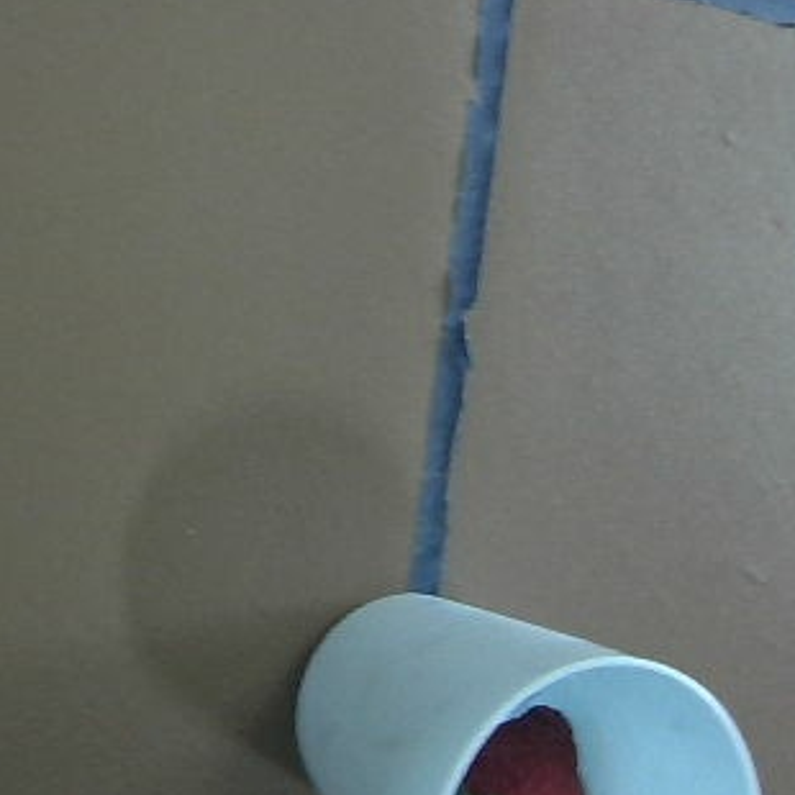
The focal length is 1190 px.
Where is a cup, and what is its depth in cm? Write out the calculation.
Location: (416, 675)
Edge pixels: (298, 720), (732, 720)
Size in the image = 732 - 298 = 434 px
True size ≈ 9.5 cm
Distance from the camera = focal length * true size / size in the image = 1190 * 9.5 / 434 = 26.0 cm
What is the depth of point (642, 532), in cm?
32.7
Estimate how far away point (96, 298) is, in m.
0.275
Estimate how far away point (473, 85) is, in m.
0.309
